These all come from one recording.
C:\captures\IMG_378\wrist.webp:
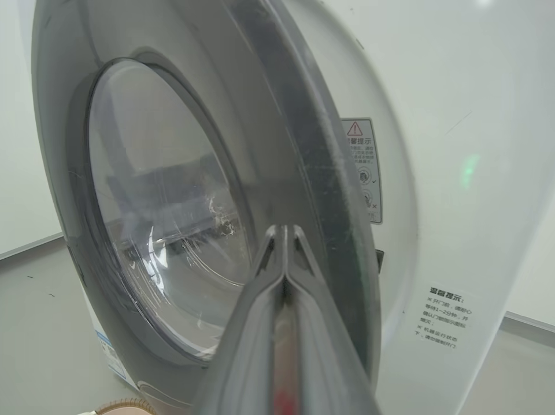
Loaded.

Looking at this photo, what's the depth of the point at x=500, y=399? 539 millimeters
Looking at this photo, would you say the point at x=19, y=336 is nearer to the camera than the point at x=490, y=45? No
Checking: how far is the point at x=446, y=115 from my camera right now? 168 millimeters
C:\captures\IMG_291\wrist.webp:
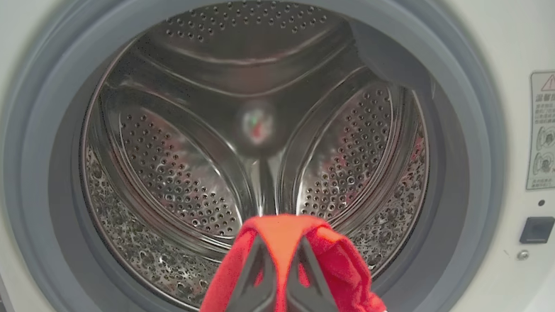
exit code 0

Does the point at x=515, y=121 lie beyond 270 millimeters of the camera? No
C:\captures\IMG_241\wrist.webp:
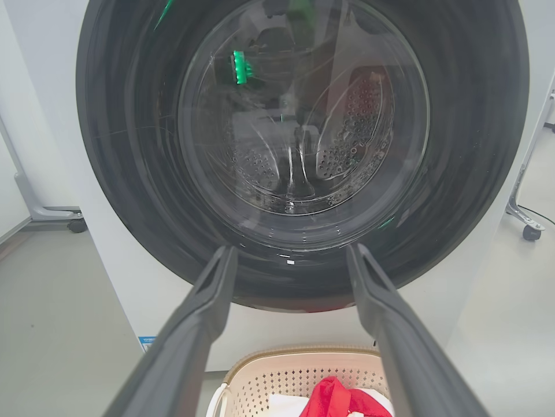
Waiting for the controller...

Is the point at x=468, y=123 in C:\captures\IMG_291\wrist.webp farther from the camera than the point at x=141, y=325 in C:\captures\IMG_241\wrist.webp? No
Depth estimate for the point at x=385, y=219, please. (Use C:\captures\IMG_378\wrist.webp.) 213 millimeters
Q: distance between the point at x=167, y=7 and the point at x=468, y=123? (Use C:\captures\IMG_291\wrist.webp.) 174 millimeters
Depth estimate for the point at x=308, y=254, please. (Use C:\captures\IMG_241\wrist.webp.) 378 millimeters
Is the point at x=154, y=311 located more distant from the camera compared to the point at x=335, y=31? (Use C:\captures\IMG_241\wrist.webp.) Yes
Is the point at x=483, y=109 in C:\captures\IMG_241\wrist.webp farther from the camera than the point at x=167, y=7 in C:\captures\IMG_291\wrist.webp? Yes
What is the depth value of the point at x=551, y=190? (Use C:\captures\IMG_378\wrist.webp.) 152 millimeters
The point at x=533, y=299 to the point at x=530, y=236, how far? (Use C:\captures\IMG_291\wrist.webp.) 58 millimeters
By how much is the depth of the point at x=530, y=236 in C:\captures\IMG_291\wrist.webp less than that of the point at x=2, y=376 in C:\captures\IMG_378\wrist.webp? 341 millimeters
